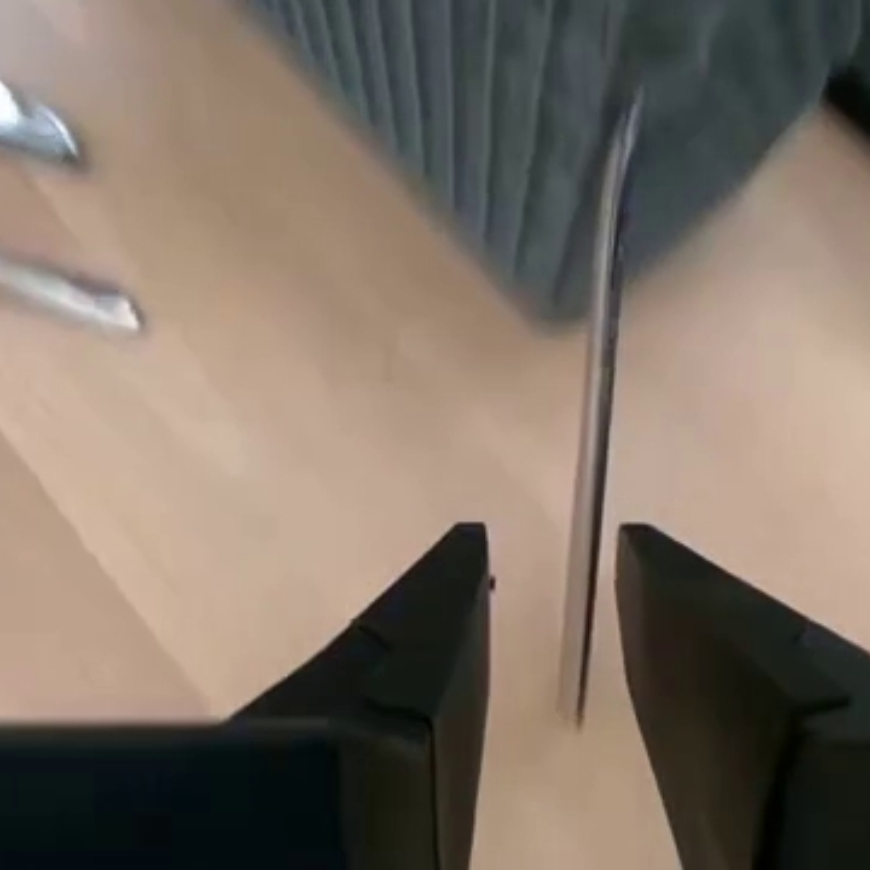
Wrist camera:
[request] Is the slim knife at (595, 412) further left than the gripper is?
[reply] No.
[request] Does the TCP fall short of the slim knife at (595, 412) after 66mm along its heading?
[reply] Yes.
